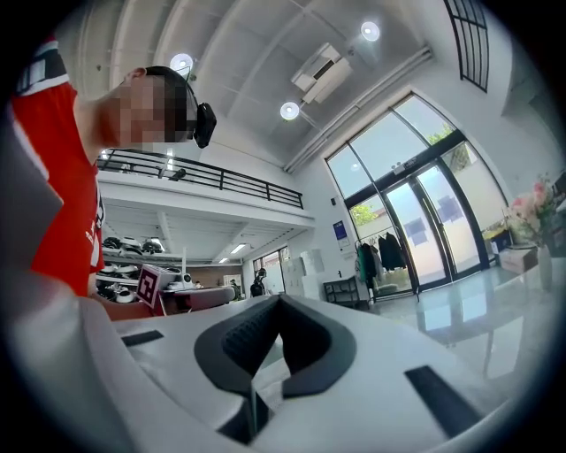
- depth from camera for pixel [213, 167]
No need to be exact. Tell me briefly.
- 2.9 metres.
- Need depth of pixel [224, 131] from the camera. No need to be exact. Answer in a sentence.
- I'd say 3.5 metres.
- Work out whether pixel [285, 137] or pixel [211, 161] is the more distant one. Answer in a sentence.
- The farther one is pixel [285, 137].
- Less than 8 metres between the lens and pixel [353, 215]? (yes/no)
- yes
